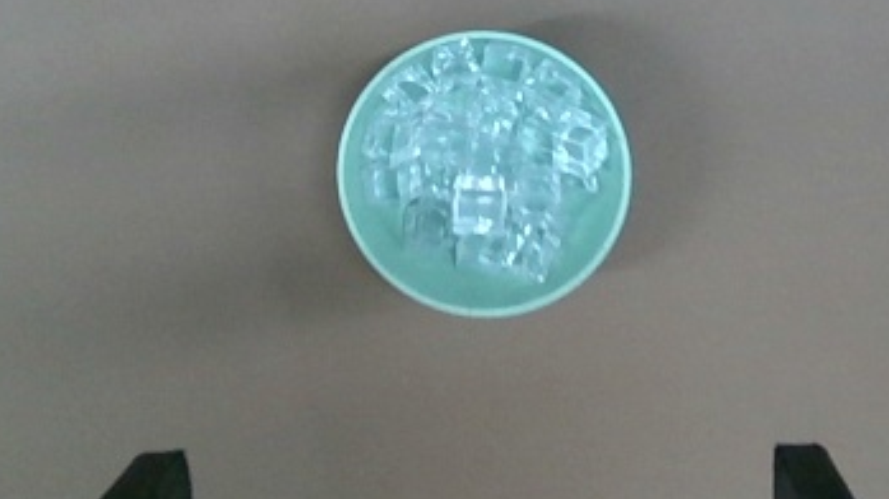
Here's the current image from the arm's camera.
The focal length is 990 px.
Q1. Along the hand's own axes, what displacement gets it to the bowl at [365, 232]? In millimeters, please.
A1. left 73 mm, down 35 mm, forward 301 mm

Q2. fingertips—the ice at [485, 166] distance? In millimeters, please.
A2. 314 mm

